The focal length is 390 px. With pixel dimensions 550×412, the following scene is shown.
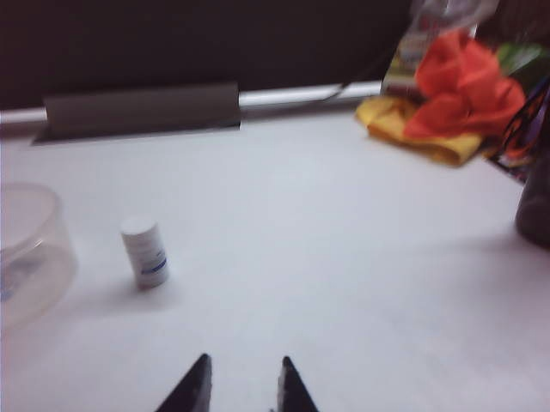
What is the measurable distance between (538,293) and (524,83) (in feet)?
1.270

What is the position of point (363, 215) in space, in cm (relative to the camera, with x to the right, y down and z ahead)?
(9.7, 1.3, 45.6)

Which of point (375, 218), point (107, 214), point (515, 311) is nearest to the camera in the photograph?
point (515, 311)

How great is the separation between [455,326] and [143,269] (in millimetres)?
274

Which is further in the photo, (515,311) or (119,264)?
(119,264)

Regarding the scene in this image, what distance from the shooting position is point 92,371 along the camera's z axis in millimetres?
301

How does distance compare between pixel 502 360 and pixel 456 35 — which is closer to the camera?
pixel 502 360

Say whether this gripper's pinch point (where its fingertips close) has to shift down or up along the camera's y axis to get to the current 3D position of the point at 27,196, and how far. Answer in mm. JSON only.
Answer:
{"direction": "up", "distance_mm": 45}

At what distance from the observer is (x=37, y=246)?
0.328 m

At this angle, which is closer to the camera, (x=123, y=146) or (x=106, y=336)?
(x=106, y=336)

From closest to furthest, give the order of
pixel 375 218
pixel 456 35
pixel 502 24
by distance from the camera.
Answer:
pixel 375 218, pixel 456 35, pixel 502 24

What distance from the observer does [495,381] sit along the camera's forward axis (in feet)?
0.905

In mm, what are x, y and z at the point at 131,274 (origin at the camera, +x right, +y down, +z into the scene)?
(-148, 70, 393)

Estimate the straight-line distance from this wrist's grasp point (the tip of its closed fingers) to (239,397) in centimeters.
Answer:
20.6

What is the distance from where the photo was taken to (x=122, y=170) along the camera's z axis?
59.1 centimetres

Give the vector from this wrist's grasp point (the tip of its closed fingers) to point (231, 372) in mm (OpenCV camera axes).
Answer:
(-27, 89, 197)

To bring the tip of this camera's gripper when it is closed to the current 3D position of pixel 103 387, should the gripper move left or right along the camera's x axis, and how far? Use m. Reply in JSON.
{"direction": "left", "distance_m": 0.121}

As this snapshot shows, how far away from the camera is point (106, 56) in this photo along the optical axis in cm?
72.4

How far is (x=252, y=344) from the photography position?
0.313 metres

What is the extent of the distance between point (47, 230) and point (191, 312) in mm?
142

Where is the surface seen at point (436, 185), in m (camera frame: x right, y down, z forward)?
(0.202, -0.025, 0.506)

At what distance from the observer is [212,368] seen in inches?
11.68

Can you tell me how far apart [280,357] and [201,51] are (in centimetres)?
60.9

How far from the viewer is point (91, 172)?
0.589 meters

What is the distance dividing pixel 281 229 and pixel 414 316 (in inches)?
6.75

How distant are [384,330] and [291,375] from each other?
25.4 centimetres

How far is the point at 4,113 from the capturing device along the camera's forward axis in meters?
0.793
